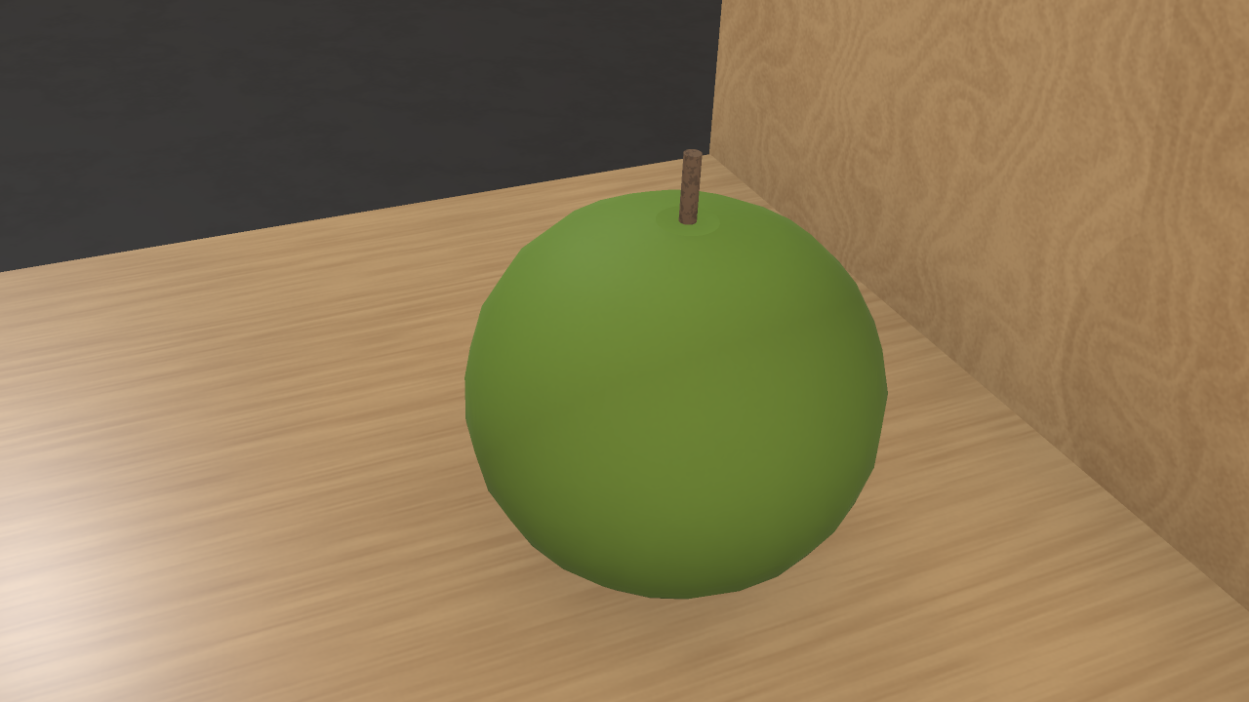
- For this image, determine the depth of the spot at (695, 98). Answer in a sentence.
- It's roughly 1102 millimetres from the lens.
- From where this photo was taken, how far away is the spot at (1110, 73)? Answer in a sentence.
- It's 216 millimetres away.
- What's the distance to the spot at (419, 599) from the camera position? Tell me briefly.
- Roughly 207 millimetres from the viewpoint.
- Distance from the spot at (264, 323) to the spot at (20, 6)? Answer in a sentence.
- They're about 1090 millimetres apart.
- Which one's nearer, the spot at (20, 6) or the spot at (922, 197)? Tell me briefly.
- Going with the spot at (922, 197).
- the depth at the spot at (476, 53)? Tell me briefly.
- Depth: 1165 millimetres.
